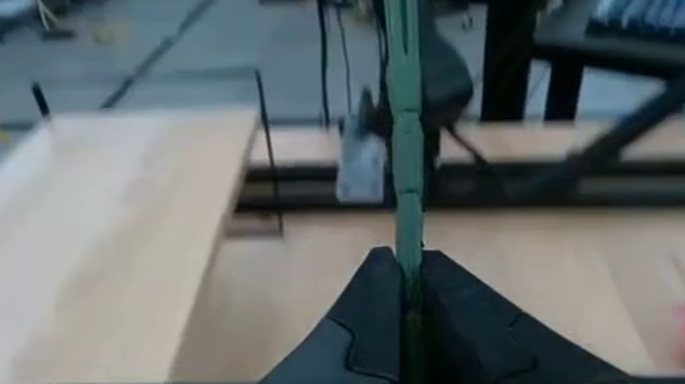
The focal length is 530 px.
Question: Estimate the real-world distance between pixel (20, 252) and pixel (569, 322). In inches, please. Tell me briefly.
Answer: The distance separating pixel (20, 252) and pixel (569, 322) is roughly 15.7 in.

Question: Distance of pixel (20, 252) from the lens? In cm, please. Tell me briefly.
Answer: From the viewpoint of this photo, pixel (20, 252) is 31.9 cm away.

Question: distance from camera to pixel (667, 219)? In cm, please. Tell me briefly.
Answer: The camera sees pixel (667, 219) at a depth of 51.8 cm.

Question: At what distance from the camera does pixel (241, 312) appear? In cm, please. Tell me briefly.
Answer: Pixel (241, 312) sits 46.2 cm from the camera.

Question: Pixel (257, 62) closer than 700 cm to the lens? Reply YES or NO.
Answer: YES

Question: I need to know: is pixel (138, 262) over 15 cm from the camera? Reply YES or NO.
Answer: YES

